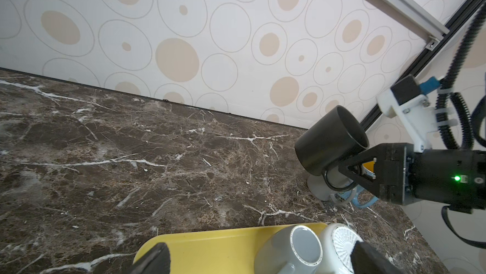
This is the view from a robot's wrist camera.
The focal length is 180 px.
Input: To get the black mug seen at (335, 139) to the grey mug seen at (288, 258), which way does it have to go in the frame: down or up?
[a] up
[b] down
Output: b
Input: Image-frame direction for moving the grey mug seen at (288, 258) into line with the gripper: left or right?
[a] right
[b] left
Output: b
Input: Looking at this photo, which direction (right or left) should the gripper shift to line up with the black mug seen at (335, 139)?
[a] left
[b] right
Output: b
